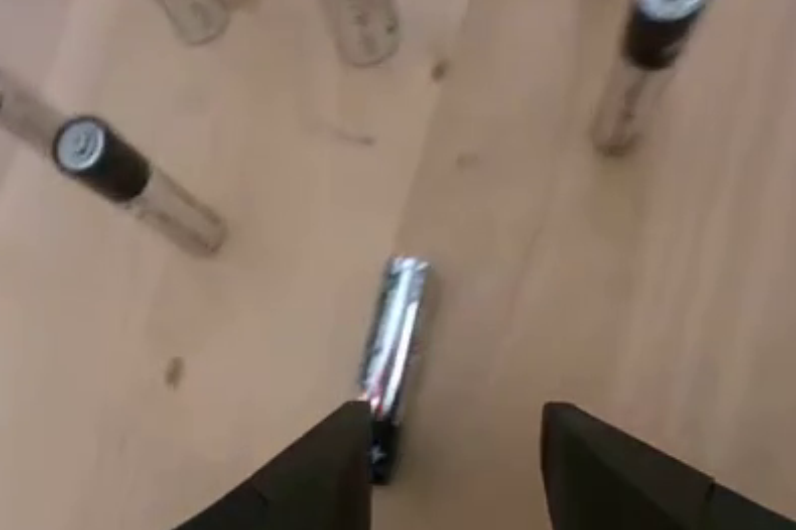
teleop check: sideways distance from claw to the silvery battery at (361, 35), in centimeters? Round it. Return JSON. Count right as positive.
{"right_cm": -2}
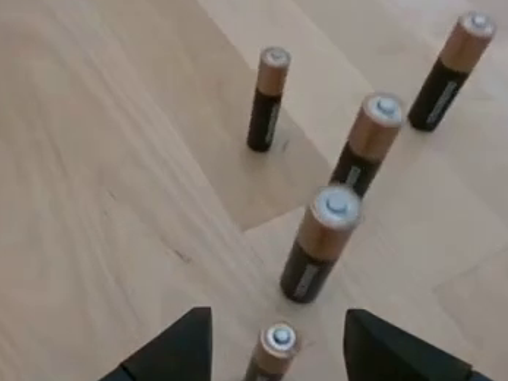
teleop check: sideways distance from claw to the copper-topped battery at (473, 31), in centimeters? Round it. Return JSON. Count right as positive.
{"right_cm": 7}
